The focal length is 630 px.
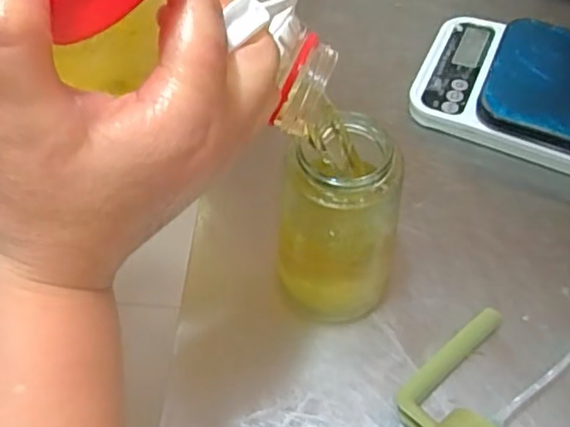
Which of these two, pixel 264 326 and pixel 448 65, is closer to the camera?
pixel 264 326

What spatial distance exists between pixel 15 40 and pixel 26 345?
9.3 centimetres

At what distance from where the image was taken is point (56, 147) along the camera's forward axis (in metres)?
0.18

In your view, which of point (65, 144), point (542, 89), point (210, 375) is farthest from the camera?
point (542, 89)

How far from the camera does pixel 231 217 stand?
46.9 cm

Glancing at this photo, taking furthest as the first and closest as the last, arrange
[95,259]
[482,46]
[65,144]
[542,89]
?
[482,46], [542,89], [95,259], [65,144]

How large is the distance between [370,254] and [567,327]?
0.526 ft

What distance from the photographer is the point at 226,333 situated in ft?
1.37

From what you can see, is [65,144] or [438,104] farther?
[438,104]

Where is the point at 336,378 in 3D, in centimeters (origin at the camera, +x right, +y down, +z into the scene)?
(3.3, 10.5, 40.1)

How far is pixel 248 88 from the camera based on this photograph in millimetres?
229

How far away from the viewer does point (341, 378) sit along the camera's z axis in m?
0.40

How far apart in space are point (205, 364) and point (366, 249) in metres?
0.13

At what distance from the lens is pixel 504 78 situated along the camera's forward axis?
1.659ft

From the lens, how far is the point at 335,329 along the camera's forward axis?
41.9cm

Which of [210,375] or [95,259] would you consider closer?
[95,259]

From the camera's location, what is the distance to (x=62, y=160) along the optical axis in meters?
0.18

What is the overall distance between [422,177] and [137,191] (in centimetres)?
32.8

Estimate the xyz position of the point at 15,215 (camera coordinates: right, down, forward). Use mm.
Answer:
(-80, 1, 188)

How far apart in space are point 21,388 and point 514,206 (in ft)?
1.28

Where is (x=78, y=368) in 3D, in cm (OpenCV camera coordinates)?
(-6.7, 5.0, 20.5)

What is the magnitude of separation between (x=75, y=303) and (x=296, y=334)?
0.23 meters

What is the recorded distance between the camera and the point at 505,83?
503mm
